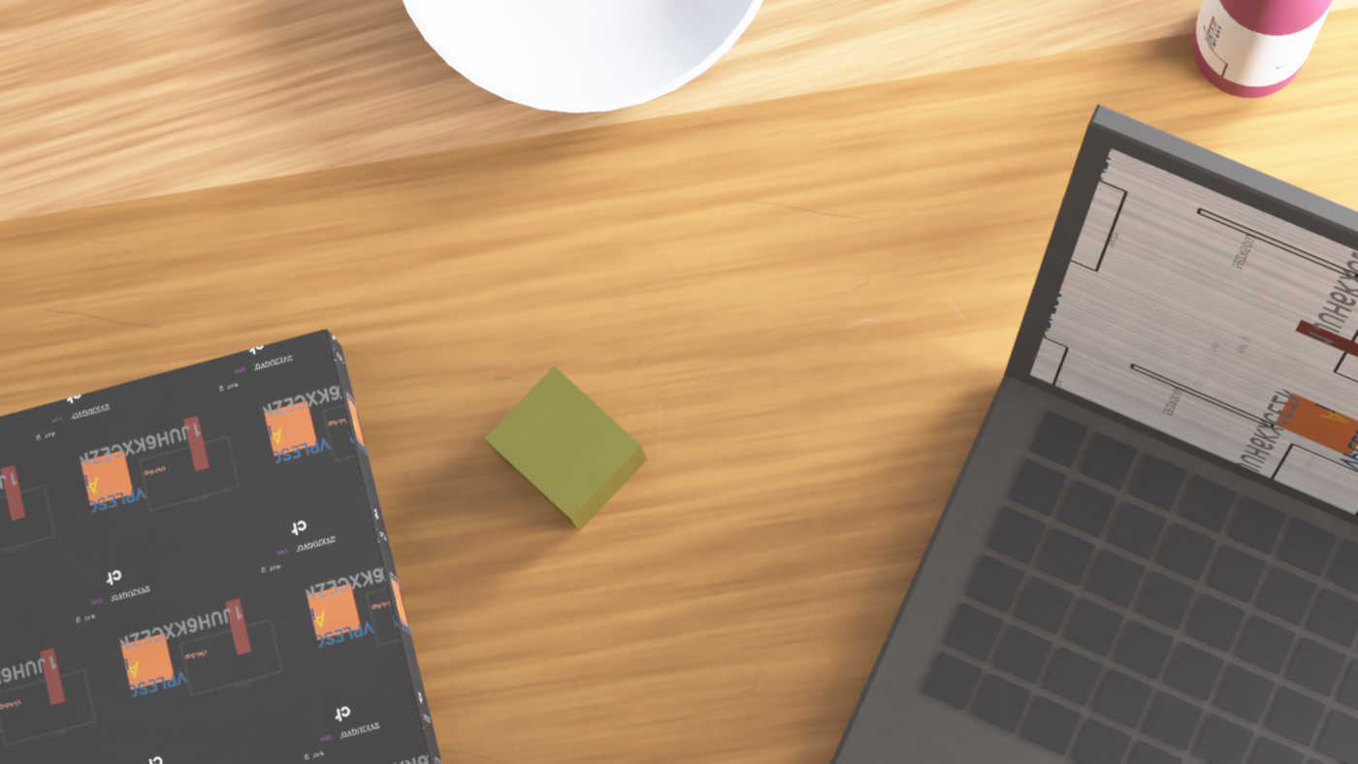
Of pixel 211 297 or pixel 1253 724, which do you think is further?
pixel 211 297

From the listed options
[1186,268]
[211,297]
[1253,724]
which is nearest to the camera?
[1186,268]

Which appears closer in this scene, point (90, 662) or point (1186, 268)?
point (1186, 268)

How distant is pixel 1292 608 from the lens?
103.0 centimetres

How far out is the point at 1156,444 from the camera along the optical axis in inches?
41.18

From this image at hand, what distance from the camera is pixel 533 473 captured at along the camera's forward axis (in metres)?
1.040

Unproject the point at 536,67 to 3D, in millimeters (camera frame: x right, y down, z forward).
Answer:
(-53, -117, 1090)

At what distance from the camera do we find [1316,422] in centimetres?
98.3

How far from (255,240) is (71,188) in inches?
2.93

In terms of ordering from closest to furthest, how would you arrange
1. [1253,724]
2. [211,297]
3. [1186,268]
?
[1186,268], [1253,724], [211,297]

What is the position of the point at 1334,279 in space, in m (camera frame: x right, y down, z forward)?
(0.202, -0.032, 0.901)

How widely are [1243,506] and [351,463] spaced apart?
12.51 inches

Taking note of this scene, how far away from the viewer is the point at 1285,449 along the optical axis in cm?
100.9

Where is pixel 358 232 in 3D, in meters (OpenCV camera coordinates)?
(-0.120, -0.056, 1.094)

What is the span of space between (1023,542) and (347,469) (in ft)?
0.796

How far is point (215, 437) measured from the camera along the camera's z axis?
1051 mm

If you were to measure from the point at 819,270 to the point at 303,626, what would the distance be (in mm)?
229

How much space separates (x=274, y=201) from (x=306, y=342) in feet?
0.232

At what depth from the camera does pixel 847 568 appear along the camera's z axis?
1.057 meters

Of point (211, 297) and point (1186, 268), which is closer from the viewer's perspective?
point (1186, 268)

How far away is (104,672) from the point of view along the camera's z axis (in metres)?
1.037

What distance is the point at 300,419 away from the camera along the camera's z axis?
105.0 centimetres

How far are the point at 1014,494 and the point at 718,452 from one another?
0.109m
